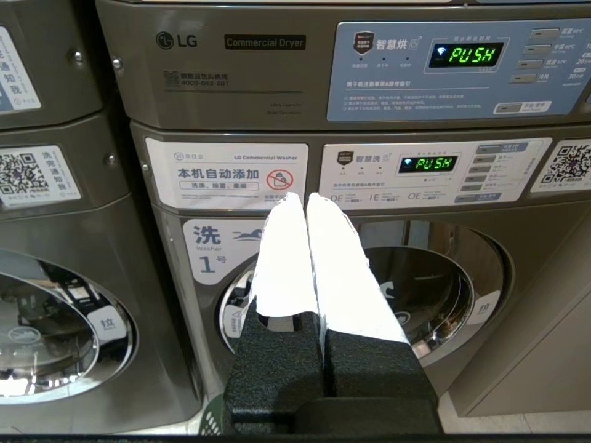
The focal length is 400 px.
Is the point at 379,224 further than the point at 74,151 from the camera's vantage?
Yes

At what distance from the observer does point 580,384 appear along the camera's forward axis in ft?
3.630

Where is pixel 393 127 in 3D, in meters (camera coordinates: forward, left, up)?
(0.453, -0.107, 0.104)

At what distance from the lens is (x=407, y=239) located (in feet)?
2.008

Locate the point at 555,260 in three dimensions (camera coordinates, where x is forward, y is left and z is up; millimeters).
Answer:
(741, -460, -70)

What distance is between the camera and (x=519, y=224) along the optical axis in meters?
0.619

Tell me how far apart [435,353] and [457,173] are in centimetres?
51.1

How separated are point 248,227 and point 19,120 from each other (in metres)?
0.296

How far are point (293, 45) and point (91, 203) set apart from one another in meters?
0.344

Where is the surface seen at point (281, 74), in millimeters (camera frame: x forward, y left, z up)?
(399, 15, 145)

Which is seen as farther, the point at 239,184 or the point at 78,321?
the point at 78,321

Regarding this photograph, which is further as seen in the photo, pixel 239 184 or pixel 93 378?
pixel 93 378

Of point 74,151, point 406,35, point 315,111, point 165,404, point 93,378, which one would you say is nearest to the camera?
point 406,35

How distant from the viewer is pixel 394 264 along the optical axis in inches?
26.82

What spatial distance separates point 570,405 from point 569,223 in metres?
0.860

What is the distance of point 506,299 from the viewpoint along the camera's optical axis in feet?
2.579

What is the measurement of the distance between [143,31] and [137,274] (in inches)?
16.41

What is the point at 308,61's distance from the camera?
15.40 inches

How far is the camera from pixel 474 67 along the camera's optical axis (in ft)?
1.359

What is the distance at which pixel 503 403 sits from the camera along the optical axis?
45.33 inches

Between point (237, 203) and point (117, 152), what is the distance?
0.557ft

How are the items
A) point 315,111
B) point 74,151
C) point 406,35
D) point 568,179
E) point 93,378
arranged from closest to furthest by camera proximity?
point 406,35 < point 315,111 < point 74,151 < point 568,179 < point 93,378

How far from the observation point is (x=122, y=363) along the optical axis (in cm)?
82.5
